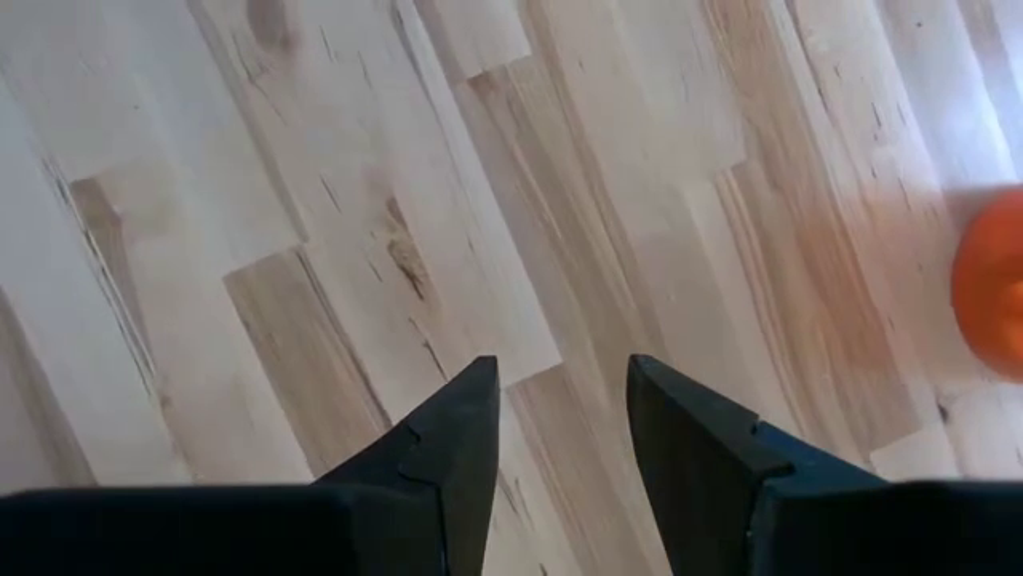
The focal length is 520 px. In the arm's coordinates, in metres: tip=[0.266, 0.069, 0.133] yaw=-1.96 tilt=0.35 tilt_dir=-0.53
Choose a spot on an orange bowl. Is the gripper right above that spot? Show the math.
Orange bowl: at (988, 258)
Spot straight below the gripper: (528, 323)
Error right in the picture ≈ 0.231 m
Error up in the picture ≈ 0.034 m
Picture right, in the arm's axes = (cos(yaw), sin(yaw)) = (cos(-1.96), sin(-1.96)) = (-0.379, -0.925)
Picture up, in the arm's axes = (-sin(yaw), cos(yaw)) = (0.925, -0.379)
Move = error right * picture right + error up * picture up = 0.231 * (-0.379, -0.925) + 0.034 * (0.925, -0.379) = (-0.056, -0.227) m
Target = tip + move = (0.266, 0.069) + (-0.056, -0.227) = (0.210, -0.158) m
Distance to move = sqrt((-0.056)^2 + (-0.227)^2) = 0.234 m
Lined up (within 0.02 m)? 0.234 >= 0.02, so no
